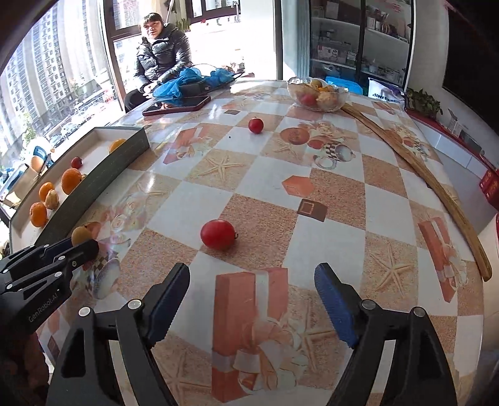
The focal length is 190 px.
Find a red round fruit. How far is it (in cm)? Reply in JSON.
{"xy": [217, 233], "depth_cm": 13.2}
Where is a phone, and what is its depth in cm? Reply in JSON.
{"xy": [163, 106], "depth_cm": 36.5}
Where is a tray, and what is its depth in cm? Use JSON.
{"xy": [103, 166], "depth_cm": 18.8}
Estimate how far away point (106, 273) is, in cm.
12.9
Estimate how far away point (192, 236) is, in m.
0.152
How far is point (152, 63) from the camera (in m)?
0.924
